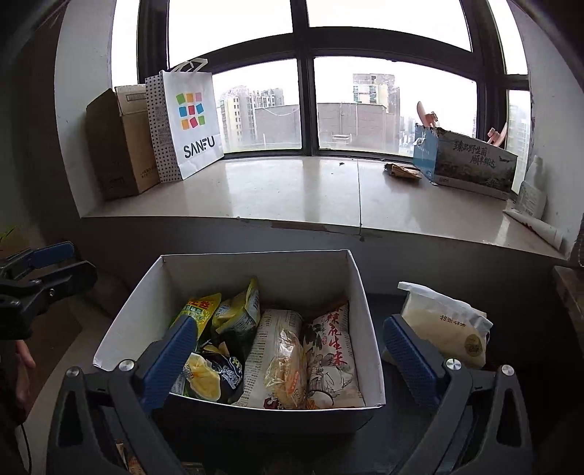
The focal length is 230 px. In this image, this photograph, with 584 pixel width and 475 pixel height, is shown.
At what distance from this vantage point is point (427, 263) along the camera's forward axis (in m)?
0.319

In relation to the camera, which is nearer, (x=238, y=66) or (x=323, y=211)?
(x=323, y=211)

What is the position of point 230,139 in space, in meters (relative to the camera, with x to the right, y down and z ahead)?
(-0.254, -0.499, 0.880)

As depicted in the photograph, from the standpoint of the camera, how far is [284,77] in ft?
2.207

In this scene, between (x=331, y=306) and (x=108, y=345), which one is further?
(x=331, y=306)

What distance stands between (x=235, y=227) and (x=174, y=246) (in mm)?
181

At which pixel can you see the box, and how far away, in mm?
(120, 322), 213 mm

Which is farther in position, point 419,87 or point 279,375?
point 419,87

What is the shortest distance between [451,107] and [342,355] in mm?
929

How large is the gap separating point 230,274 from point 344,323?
0.581 feet

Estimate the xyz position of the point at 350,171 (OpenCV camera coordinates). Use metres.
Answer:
(0.177, -0.231, 0.591)

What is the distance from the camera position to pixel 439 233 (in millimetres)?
299

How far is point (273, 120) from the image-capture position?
795 mm

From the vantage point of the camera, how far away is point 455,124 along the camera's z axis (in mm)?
580

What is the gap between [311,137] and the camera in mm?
772

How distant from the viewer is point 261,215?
38.1 cm

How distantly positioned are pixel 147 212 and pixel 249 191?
0.256 m

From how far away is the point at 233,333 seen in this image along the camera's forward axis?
261mm
